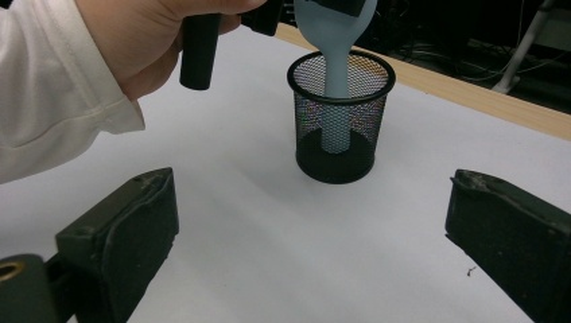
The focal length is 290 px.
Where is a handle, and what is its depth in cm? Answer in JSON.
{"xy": [198, 24], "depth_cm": 19.6}
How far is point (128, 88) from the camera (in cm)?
18.6
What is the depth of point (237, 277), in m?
0.23
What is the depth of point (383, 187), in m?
0.28
